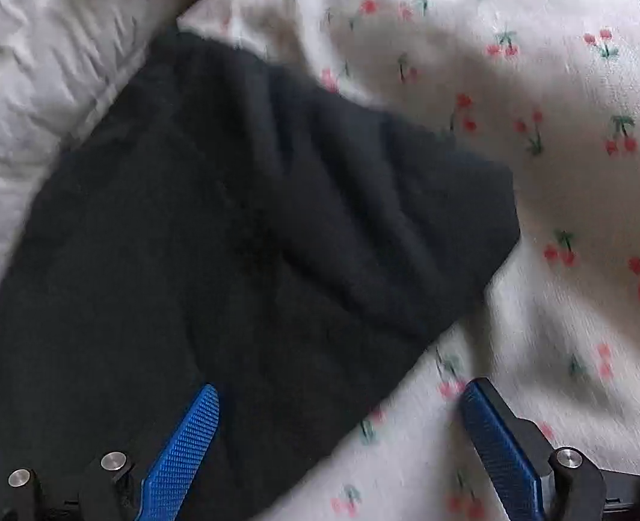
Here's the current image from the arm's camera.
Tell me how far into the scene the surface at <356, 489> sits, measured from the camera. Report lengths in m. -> 0.099
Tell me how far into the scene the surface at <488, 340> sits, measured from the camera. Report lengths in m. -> 0.102
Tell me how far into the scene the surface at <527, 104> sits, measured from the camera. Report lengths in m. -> 0.102
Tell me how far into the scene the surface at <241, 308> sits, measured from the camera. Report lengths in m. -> 0.133
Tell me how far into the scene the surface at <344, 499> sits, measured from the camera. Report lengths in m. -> 0.099
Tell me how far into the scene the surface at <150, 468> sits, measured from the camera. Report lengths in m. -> 0.067
